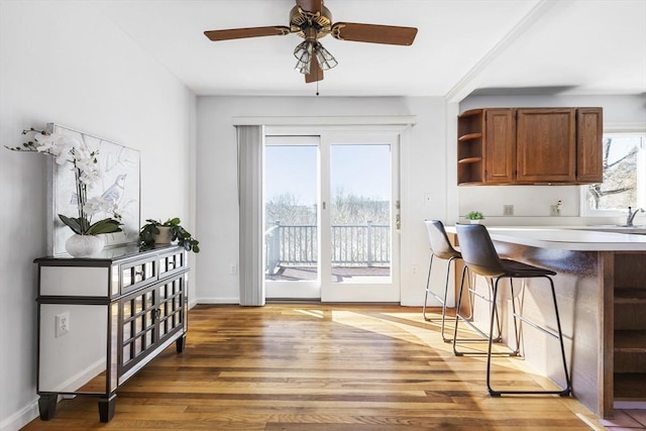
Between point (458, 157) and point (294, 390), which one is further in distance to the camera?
point (458, 157)

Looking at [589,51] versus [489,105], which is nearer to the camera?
[589,51]

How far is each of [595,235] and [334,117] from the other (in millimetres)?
2627

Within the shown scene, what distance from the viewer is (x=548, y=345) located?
2152mm

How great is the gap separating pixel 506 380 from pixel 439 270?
1775 mm

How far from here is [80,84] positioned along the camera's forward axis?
2.10 m

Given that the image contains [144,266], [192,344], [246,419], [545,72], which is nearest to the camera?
[246,419]

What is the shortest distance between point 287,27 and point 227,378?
7.27 feet

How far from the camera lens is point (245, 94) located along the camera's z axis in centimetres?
382

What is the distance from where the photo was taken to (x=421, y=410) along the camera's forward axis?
1.83m

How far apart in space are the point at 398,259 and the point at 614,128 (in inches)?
116

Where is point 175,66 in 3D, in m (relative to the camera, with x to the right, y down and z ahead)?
(-1.36, -1.38, 3.12)

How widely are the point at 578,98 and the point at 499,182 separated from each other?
4.94 feet

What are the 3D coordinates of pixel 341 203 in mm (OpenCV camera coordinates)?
(218, -141, 3953)

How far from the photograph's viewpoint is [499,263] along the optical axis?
201cm

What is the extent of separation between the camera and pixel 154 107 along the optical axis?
301 centimetres

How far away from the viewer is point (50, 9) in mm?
1864

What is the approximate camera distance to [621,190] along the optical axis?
3965mm

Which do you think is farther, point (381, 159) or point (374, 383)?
point (381, 159)

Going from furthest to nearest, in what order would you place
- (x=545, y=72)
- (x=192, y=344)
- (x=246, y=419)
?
1. (x=545, y=72)
2. (x=192, y=344)
3. (x=246, y=419)

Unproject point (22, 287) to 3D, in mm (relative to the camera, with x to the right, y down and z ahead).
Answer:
(-1504, 359, 1696)

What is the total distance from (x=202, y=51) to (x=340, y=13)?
125 centimetres

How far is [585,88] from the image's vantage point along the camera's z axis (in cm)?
371
